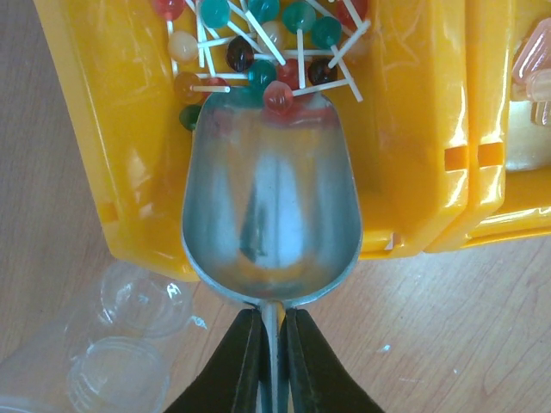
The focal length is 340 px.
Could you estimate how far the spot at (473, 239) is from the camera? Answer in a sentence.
The distance between the lens and the spot at (473, 239) is 148 millimetres.
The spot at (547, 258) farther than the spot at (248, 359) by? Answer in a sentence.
Relative to the camera, the spot at (547, 258) is deeper than the spot at (248, 359) by 127 millimetres.
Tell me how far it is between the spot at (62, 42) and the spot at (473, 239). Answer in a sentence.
The vector from the spot at (62, 42) to the spot at (473, 239) has a length of 178 millimetres.
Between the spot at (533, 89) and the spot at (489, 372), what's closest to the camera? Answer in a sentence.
For the spot at (533, 89) versus the spot at (489, 372), closer to the camera is the spot at (533, 89).
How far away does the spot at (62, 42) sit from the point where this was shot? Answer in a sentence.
Judging by eye, the spot at (62, 42) is 112 millimetres from the camera.
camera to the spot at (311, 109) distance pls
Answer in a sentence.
Looking through the camera, the spot at (311, 109) is about 149 millimetres away.
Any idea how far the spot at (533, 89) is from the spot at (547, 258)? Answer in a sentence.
The real-world distance between the spot at (533, 89) and the spot at (547, 258) is approximately 97 millimetres.
